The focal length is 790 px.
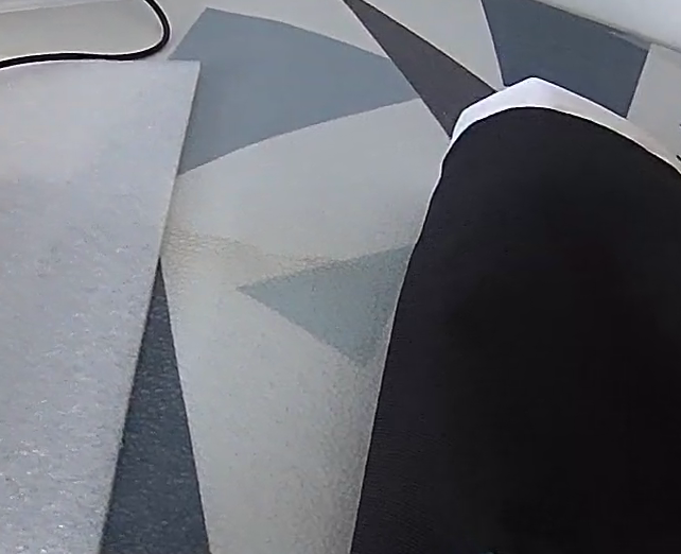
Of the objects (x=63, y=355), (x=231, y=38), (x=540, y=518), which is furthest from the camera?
(x=231, y=38)

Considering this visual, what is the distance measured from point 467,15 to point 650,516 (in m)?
0.29

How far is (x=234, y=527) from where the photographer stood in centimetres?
17.7

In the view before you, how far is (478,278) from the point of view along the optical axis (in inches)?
7.98

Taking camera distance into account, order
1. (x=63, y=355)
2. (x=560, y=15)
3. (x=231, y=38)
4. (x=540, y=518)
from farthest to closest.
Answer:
1. (x=560, y=15)
2. (x=231, y=38)
3. (x=63, y=355)
4. (x=540, y=518)

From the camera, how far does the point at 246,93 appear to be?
0.30m

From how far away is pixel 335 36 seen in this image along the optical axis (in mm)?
344

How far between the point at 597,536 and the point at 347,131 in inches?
7.07

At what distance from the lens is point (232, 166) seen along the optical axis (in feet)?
0.88

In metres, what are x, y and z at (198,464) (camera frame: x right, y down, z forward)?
(-0.034, 0.046, 0.187)

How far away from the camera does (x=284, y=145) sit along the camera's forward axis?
28.1cm

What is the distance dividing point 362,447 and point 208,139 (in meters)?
0.13

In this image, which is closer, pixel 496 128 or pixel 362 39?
pixel 496 128

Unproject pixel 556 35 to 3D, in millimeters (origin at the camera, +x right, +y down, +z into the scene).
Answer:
(119, -132, 403)

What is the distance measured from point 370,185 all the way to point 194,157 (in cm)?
6.2

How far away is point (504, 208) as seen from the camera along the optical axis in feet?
0.71

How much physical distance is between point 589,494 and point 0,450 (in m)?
0.14

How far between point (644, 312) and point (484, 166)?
64 millimetres

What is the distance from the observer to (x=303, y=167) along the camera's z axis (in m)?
0.27

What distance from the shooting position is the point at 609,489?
177 mm

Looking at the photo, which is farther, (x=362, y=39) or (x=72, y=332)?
(x=362, y=39)

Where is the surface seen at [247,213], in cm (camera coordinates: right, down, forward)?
(-3.0, -2.1, 25.3)

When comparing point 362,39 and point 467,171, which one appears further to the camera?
point 362,39
